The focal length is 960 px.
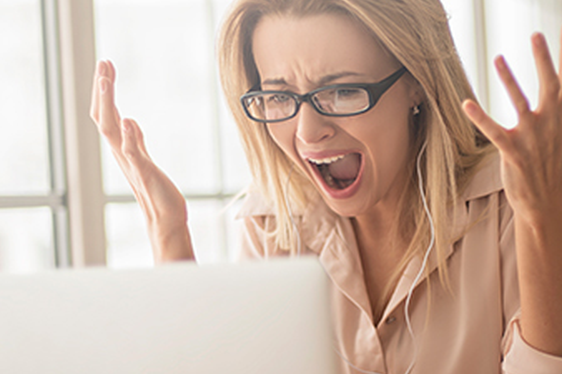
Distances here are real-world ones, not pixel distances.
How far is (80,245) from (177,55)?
2.10ft

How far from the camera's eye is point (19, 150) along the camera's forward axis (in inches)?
85.3

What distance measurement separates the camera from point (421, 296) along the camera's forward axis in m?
1.29

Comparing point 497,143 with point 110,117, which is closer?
point 497,143

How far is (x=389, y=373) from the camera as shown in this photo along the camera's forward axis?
127cm

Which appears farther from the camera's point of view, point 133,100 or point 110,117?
point 133,100

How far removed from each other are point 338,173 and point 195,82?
4.49 feet

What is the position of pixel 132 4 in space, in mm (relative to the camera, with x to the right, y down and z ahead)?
(-366, -452, 2435)

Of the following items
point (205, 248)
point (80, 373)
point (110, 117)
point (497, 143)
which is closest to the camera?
point (80, 373)

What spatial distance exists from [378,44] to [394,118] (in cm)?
10

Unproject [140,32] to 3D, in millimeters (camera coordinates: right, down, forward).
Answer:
(-351, -388, 2468)

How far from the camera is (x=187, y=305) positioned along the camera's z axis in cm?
69

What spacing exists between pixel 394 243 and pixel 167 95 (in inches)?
52.0

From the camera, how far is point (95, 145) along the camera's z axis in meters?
2.24

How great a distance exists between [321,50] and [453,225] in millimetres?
294

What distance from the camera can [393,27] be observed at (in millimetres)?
1237

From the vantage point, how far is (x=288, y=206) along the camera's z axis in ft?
4.68

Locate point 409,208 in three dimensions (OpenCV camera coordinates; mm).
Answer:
(187, 31, 1380)

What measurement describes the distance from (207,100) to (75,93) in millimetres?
558

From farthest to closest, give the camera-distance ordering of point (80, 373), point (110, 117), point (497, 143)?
point (110, 117) → point (497, 143) → point (80, 373)

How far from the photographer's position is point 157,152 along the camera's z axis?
2.54m

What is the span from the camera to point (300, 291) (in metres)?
0.65

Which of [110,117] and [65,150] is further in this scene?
[65,150]
